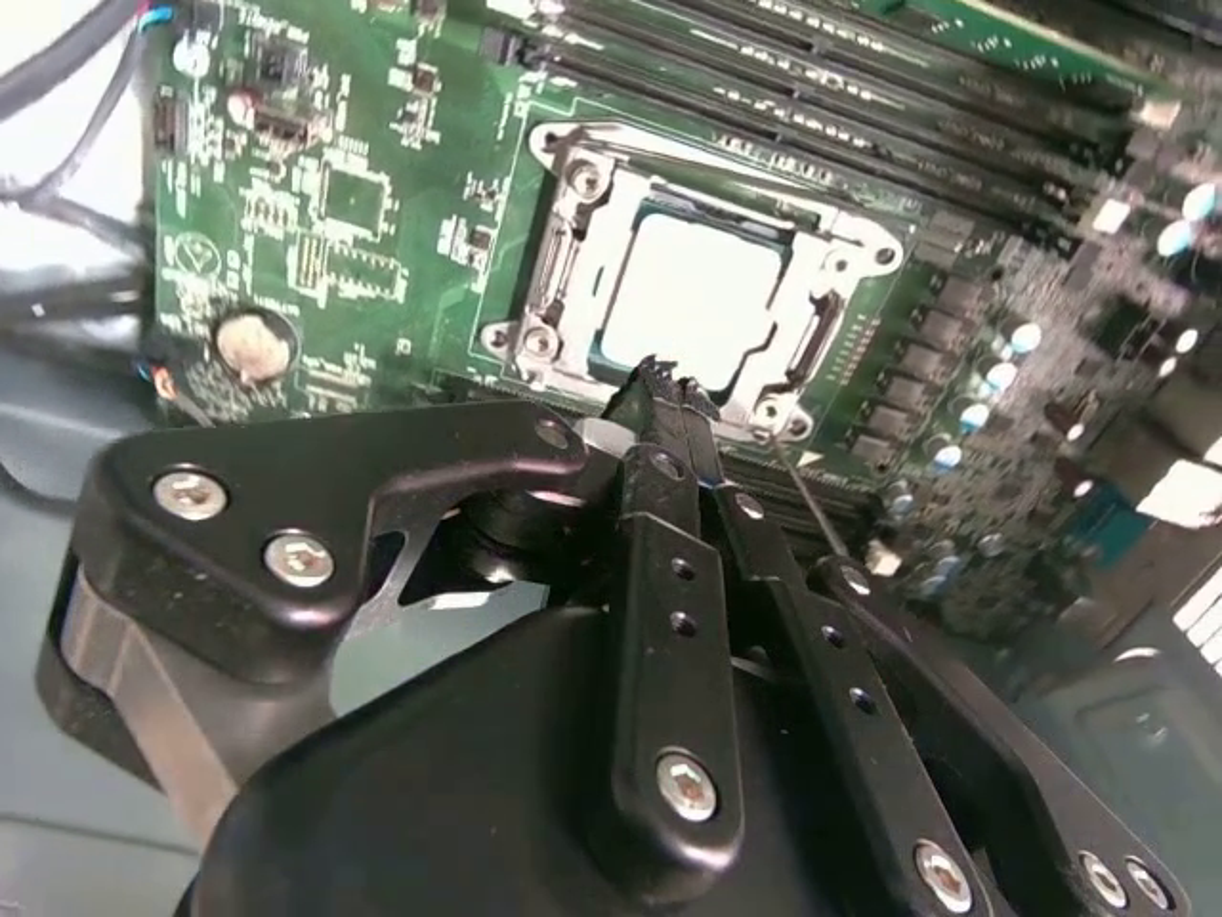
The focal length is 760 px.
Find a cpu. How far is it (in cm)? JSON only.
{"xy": [694, 297], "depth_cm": 20.2}
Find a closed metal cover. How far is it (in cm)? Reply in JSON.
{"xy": [560, 270], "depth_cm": 20.2}
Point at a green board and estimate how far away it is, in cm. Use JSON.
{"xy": [363, 211], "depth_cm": 20.0}
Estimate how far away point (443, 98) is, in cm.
18.5
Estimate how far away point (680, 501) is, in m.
0.114
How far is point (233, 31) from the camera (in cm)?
17.8
